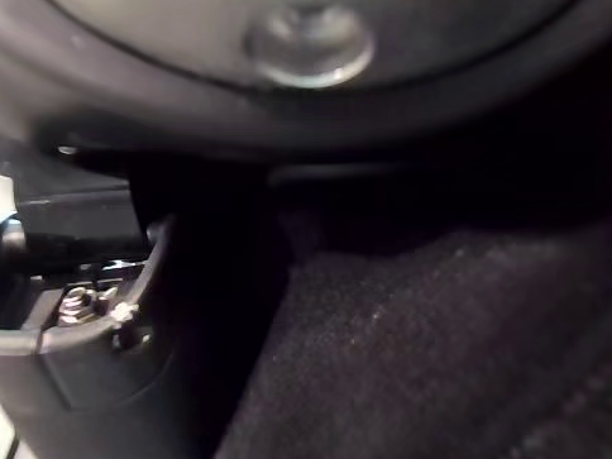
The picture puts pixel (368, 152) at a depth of 4.8 cm.
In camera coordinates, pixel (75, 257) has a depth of 6.2 cm.
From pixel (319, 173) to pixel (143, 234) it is 3.0 cm.
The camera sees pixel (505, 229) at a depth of 5.5 cm.
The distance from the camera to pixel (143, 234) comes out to 6.0 cm.
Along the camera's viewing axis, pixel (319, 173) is 5.7 cm out.
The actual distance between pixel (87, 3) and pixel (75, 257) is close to 3.9 cm.
